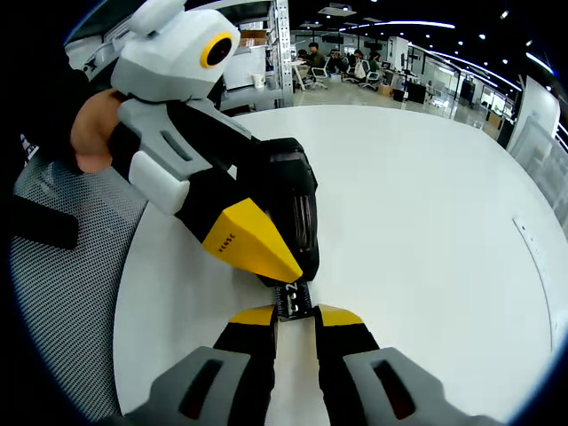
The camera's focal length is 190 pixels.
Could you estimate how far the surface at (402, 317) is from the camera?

Approx. 11.1 cm.

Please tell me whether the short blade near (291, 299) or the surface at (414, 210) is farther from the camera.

The surface at (414, 210).

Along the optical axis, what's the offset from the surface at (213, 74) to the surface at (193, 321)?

Approx. 2.0 cm.

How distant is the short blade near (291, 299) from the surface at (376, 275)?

Approx. 7.2 cm.

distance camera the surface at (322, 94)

Approx. 308.3 cm.

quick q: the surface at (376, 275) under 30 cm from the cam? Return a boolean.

True

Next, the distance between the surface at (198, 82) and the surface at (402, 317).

Approx. 22.3 cm.

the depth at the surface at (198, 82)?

Approx. 9.1 cm.

